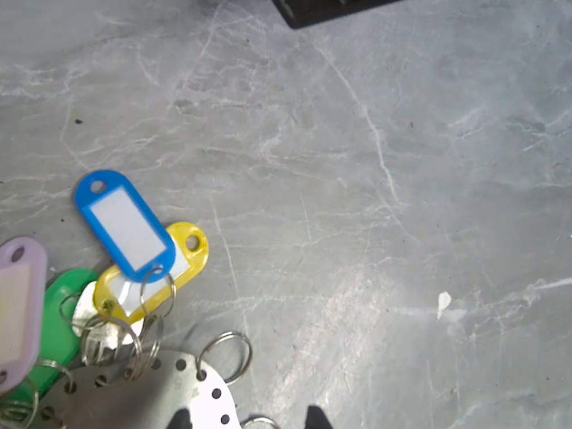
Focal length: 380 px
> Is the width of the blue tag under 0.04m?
Yes.
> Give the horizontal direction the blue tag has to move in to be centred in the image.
right
